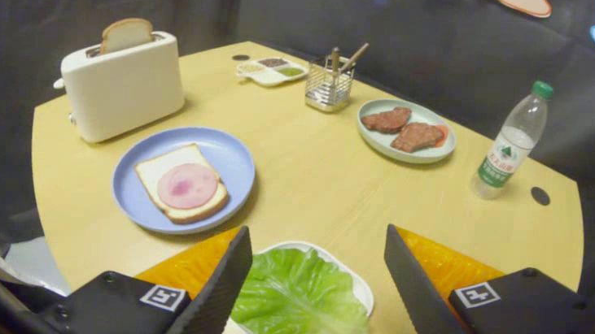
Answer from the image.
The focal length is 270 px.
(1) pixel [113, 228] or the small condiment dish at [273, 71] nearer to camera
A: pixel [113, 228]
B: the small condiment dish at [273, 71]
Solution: A
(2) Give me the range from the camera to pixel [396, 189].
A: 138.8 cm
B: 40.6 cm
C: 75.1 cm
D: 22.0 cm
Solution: B
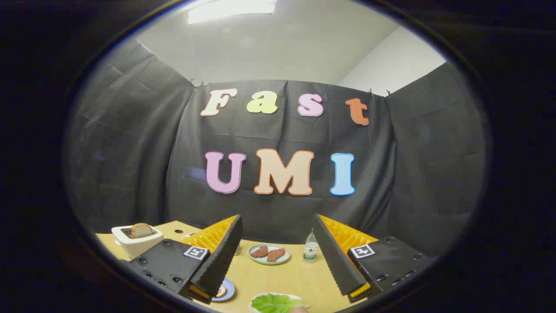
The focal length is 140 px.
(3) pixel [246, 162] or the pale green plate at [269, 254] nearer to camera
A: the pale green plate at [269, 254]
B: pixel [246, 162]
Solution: A
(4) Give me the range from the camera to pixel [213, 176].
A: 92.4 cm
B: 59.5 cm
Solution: A
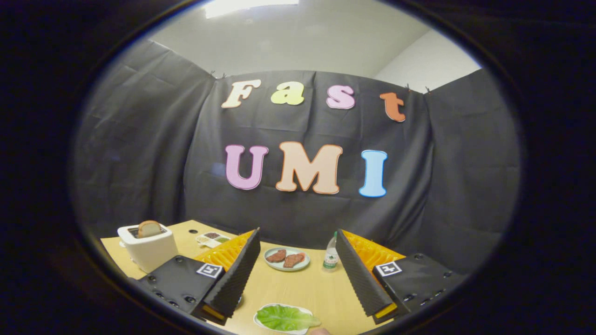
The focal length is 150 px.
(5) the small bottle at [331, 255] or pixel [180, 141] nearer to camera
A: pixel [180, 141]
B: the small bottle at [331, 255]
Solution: B
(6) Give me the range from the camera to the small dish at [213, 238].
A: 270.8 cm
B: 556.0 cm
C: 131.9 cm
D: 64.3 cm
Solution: D
